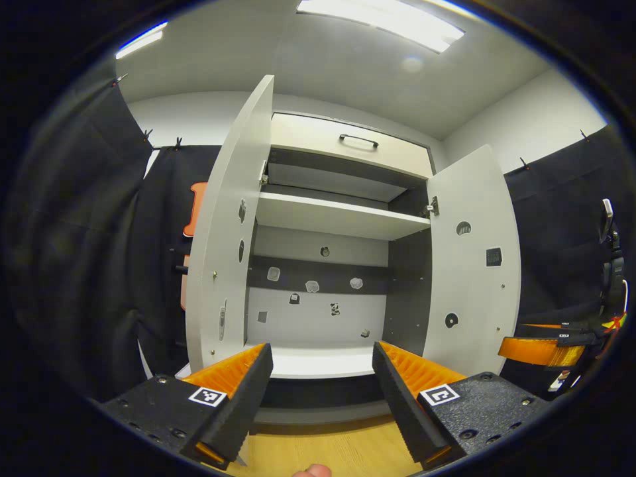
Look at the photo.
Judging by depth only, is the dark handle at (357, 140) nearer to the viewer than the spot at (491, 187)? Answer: no
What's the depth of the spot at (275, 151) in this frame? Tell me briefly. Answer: Roughly 211 mm from the viewpoint.
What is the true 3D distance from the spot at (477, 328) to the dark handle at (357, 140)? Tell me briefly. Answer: approx 248 mm
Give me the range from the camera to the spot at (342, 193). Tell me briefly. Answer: It's roughly 299 mm from the lens.
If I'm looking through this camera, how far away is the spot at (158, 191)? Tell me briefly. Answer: Somewhere near 450 mm.
